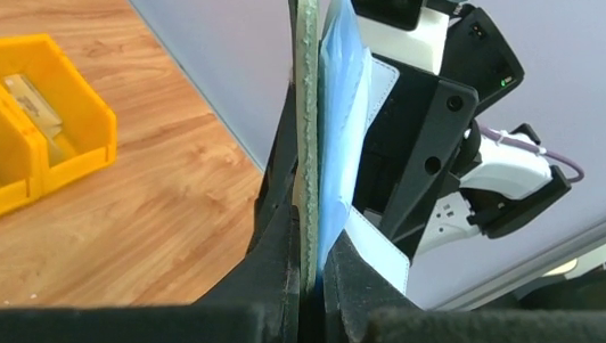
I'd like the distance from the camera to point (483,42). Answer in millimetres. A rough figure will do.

307

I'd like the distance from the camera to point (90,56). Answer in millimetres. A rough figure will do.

780

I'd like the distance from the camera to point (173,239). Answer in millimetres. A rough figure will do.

695

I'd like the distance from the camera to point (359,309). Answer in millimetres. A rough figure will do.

77

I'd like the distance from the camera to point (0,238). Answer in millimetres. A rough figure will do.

526

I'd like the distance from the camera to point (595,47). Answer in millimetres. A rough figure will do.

737

